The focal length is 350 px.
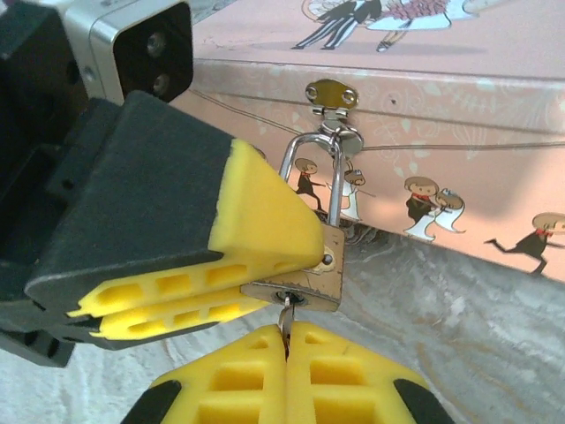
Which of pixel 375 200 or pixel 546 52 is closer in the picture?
pixel 546 52

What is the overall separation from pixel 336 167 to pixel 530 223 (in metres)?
0.077

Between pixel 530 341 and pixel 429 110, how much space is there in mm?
108

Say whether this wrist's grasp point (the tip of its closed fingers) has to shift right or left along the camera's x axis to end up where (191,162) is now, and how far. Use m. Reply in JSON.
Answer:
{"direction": "left", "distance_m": 0.024}

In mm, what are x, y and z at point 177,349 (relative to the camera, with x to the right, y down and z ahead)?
(-56, 72, 181)

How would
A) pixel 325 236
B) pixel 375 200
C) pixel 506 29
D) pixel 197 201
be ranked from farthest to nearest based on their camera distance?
pixel 375 200 → pixel 506 29 → pixel 325 236 → pixel 197 201

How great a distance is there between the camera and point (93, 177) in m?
0.077

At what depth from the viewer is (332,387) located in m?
0.061

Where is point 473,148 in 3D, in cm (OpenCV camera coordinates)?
(6.7, -2.2, 12.0)

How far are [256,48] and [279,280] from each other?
0.390ft

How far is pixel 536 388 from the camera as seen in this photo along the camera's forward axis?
0.441 ft

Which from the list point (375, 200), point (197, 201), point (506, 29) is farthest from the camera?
point (375, 200)

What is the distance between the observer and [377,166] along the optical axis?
0.150 metres

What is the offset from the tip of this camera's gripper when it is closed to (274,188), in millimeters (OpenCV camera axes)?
(-3, -42, 1)

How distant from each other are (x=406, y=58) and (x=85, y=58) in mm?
117

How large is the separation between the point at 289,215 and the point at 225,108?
98 mm

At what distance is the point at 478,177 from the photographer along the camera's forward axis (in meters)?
0.128

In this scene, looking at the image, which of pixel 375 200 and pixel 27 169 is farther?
pixel 375 200

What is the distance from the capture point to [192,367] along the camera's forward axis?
6.9 centimetres

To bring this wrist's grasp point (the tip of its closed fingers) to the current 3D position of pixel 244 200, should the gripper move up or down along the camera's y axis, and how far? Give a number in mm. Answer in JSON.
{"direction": "up", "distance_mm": 38}

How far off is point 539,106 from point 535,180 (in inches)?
1.08

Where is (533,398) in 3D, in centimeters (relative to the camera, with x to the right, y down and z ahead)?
(9.7, 7.2, 13.3)

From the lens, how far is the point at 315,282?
0.323 feet

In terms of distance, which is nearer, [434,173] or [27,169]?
[27,169]

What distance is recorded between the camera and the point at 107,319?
0.093 meters

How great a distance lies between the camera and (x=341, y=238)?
10.9 cm

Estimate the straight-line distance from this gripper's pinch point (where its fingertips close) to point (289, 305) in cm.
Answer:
1.1
